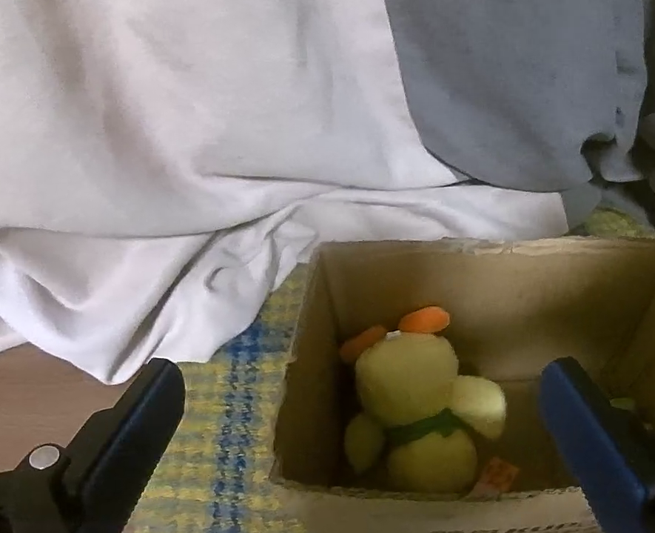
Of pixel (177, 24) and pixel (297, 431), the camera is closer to pixel (297, 431).
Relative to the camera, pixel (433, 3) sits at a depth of 30 cm.
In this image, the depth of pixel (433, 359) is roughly 27 cm.
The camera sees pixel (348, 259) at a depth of 27 cm.
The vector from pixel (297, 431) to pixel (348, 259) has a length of 11 cm.
